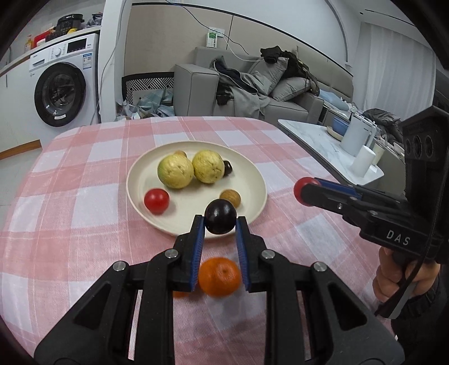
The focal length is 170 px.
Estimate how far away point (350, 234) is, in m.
0.22
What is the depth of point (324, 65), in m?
1.87
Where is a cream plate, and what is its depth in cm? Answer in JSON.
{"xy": [190, 200], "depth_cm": 22.9}
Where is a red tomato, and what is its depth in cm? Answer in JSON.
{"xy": [156, 200], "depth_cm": 18.9}
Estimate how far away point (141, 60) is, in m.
1.25
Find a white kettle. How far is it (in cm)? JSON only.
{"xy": [361, 133], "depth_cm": 69.0}
